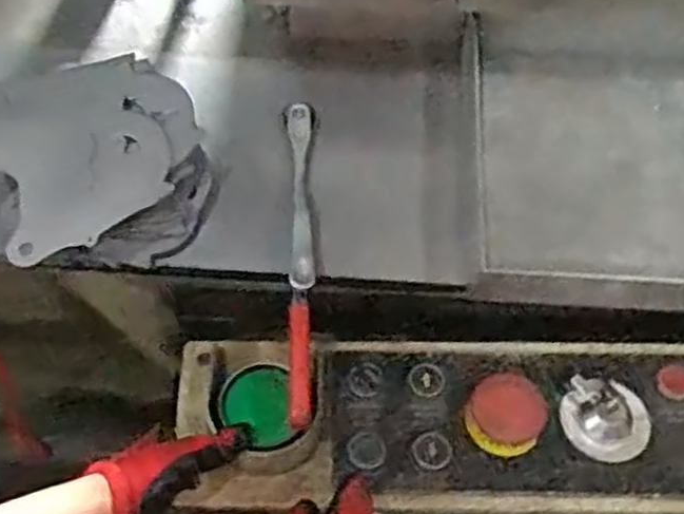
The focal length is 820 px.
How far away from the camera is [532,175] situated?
2.346ft

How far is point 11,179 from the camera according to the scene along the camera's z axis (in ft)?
1.995

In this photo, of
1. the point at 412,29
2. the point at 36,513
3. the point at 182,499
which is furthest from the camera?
the point at 412,29

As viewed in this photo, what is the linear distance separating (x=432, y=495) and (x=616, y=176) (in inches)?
11.88

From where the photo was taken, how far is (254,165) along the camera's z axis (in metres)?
0.740

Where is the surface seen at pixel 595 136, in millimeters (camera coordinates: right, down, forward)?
(211, -100, 697)

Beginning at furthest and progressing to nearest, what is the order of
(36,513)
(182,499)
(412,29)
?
(412,29) → (182,499) → (36,513)

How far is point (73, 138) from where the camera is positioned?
620mm

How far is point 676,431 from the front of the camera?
2.210 feet

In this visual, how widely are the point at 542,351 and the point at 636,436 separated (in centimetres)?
10.0

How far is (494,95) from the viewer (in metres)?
0.716

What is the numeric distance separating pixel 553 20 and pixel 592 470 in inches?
14.88

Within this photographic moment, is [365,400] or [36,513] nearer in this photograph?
[36,513]

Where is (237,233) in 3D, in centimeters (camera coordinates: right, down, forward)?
(-9.6, -2.1, 74.8)

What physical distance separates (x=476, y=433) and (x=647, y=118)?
29.1cm

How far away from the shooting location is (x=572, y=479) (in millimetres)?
658

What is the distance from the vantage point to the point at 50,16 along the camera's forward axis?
0.763m

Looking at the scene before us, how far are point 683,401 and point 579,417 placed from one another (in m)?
0.091

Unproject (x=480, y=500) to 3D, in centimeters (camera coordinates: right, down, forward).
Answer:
(10.6, 18.7, 63.5)

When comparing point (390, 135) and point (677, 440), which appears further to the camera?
point (390, 135)

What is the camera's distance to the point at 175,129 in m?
0.606

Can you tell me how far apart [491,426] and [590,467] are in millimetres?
86
